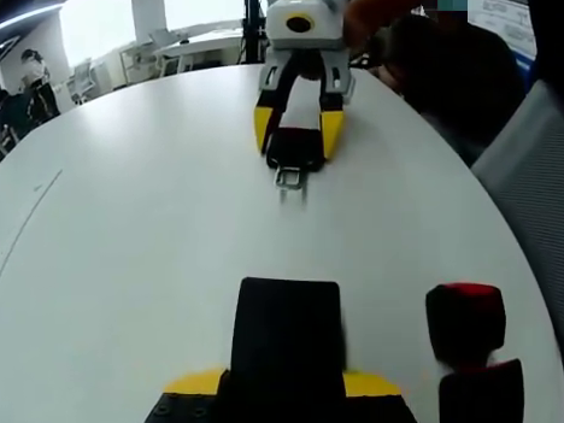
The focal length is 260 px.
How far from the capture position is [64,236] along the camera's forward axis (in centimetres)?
17.9

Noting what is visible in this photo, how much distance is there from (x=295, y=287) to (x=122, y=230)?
0.520 feet

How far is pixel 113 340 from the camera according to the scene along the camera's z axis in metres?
0.119

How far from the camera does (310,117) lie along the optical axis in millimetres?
321

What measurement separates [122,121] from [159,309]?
0.378 meters

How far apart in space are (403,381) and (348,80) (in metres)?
0.256

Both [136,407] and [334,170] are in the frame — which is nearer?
[136,407]

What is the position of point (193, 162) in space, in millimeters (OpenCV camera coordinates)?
(-90, -52, 247)

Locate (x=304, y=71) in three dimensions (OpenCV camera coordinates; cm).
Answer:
(2.7, -17.2, 27.8)

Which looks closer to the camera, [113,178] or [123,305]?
[123,305]

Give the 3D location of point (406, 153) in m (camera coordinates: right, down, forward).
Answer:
(0.144, -0.071, 0.268)

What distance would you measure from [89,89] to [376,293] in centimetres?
471.5

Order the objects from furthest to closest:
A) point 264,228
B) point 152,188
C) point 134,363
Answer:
point 152,188
point 264,228
point 134,363

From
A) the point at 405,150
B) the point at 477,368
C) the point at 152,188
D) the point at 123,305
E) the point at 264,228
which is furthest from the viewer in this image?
the point at 405,150

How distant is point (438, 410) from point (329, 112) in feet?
0.815

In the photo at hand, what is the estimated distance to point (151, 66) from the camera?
3194mm

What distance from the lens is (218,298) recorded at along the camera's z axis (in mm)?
145

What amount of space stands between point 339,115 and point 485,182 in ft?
0.686

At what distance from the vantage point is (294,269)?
0.160 metres

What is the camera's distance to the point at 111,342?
118 millimetres

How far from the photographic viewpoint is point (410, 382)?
10.6cm

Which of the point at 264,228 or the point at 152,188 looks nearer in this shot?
the point at 264,228

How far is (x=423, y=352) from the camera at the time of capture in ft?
0.386
